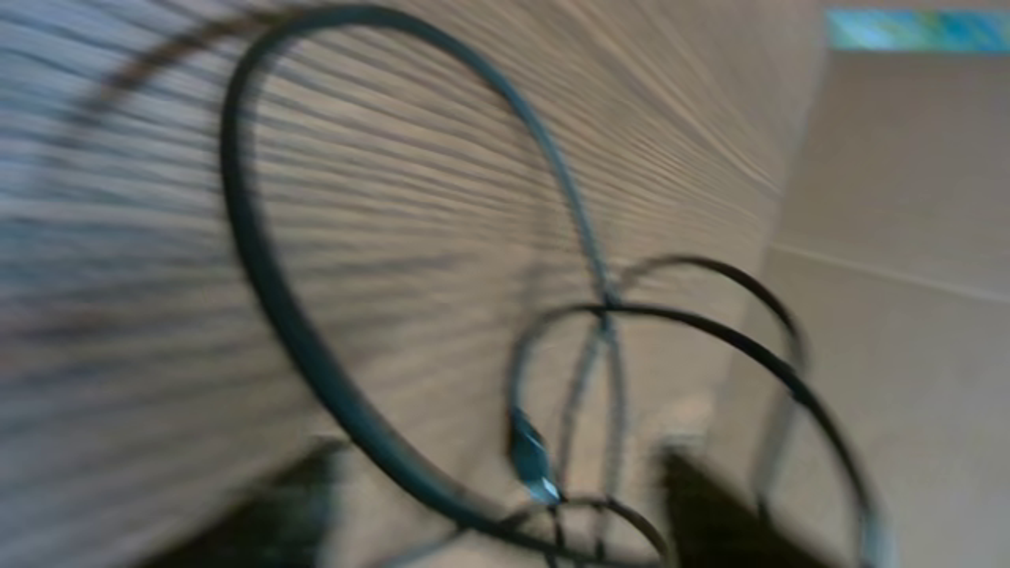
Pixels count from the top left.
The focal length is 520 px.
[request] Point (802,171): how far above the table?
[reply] Its height is 1.7 cm.
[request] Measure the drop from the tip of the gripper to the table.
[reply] The tips are 7.4 cm up.
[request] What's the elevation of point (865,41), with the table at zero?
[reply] It's 3.8 cm up.
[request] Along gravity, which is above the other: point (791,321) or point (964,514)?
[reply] Point (964,514) is higher.
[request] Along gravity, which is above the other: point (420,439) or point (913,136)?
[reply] Point (913,136) is higher.
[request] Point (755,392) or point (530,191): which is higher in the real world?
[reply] It's point (755,392).
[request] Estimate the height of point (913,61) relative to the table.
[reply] Its height is 8.2 cm.
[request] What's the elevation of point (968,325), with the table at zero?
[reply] It's 19.1 cm up.
